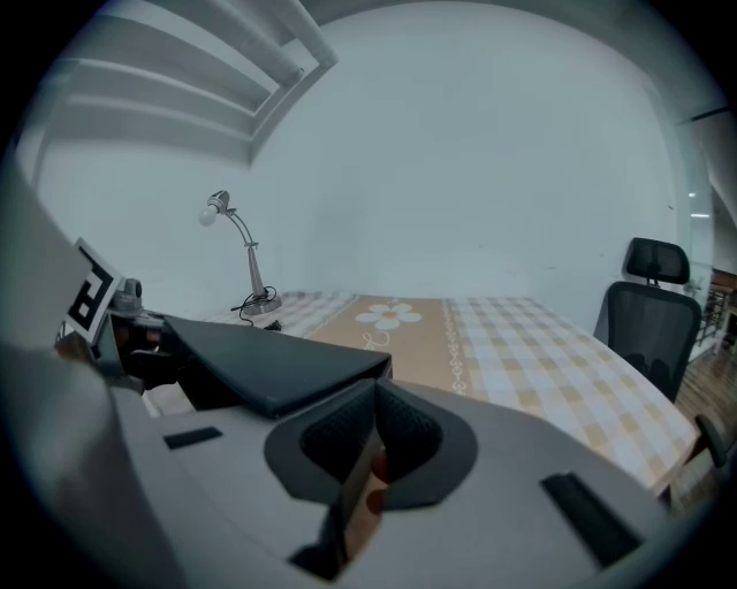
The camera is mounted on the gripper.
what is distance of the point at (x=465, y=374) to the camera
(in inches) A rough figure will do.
9 inches.

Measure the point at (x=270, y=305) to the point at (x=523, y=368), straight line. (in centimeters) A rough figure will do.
72 centimeters.

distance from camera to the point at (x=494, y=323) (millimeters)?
366 millimeters.

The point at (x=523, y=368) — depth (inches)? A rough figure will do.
8 inches.

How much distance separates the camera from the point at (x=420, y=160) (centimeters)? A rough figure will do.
49 centimeters.

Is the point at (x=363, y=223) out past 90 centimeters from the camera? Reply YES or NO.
NO.

